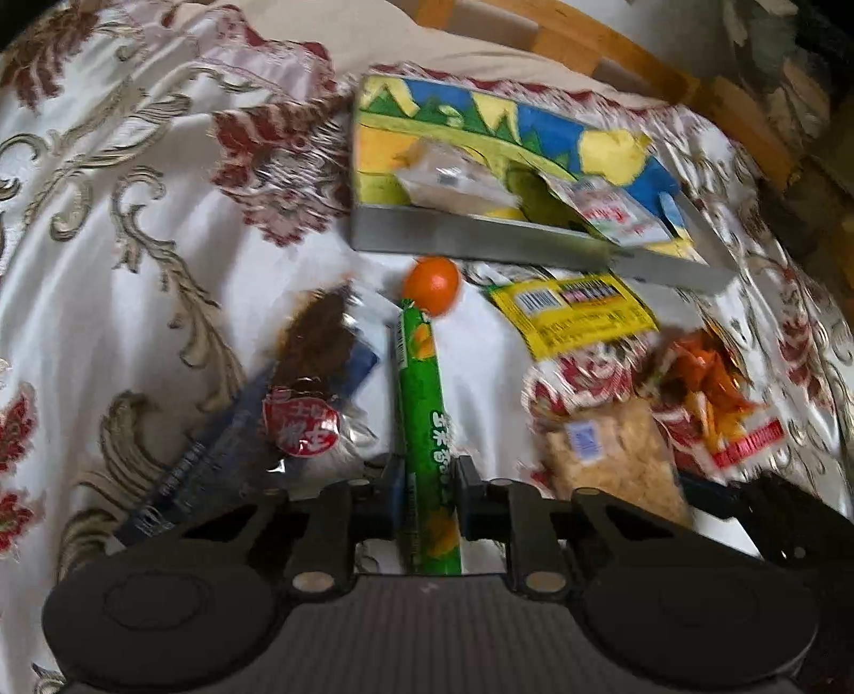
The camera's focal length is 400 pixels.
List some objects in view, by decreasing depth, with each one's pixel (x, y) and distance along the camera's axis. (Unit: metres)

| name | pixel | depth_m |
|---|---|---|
| colorful cardboard box | [515, 140] | 0.366 |
| clear plastic snack packet | [611, 211] | 0.265 |
| clear plastic snack packet | [697, 386] | 0.217 |
| yellow snack packet | [553, 317] | 0.212 |
| orange fruit | [433, 284] | 0.191 |
| clear plastic snack packet | [618, 449] | 0.184 |
| clear plastic snack packet | [435, 174] | 0.172 |
| brown biscuit packet | [315, 351] | 0.156 |
| clear plastic snack packet | [295, 427] | 0.135 |
| green white snack packet | [435, 547] | 0.124 |
| dark blue packet | [212, 474] | 0.118 |

